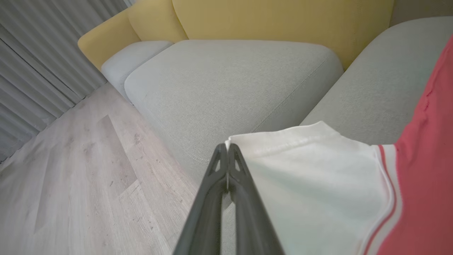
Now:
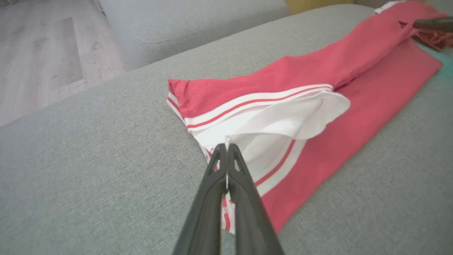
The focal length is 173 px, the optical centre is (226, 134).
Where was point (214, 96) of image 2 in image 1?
out of view
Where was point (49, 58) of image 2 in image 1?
[101, 163]
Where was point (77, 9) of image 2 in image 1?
[110, 105]
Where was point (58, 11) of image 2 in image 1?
[95, 112]
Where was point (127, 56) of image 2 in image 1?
[185, 170]
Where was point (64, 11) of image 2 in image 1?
[100, 111]
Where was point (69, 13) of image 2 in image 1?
[104, 112]
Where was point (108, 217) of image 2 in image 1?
out of view
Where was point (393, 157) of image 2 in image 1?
out of view
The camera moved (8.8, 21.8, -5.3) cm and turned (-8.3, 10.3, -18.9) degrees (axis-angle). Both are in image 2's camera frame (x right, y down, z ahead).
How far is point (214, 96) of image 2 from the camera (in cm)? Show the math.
In image 1: out of view, so can't triangulate
Depth by eye ~ 19.6 cm
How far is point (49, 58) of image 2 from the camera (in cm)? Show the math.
In image 1: (101, 163)
Lens distortion: too large to triangulate
Depth by eye ~ 107.0 cm
